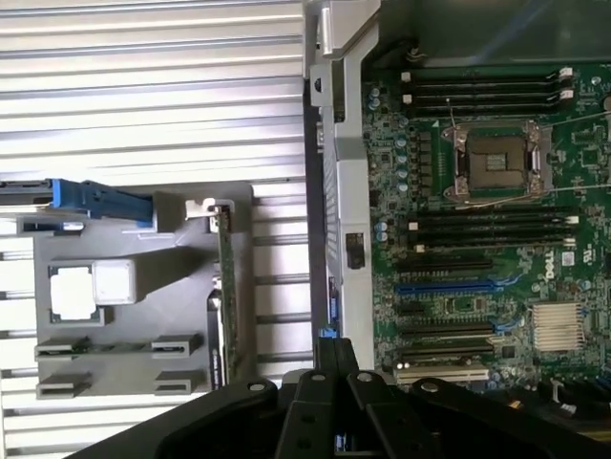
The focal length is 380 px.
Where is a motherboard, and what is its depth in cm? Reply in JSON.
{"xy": [489, 158], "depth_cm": 35.2}
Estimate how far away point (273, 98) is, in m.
0.373
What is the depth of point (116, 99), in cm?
37.6
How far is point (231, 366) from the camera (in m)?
0.310
